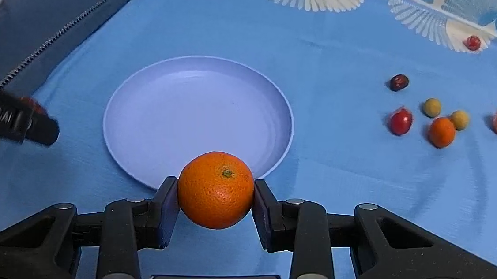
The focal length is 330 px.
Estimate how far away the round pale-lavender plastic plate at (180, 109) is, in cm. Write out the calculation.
Physical size ~ 19.8 cm
Edges: (103, 129), (291, 110)
Apparent size = sqrt((291 - 103)**2 + (129 - 110)**2) = 189 px
Depth = focal length * physical size / apparent size = 330 * 19.8 / 189 = 34.6 cm
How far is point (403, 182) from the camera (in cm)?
30.6
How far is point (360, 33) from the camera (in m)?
0.51
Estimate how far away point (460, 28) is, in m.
0.53
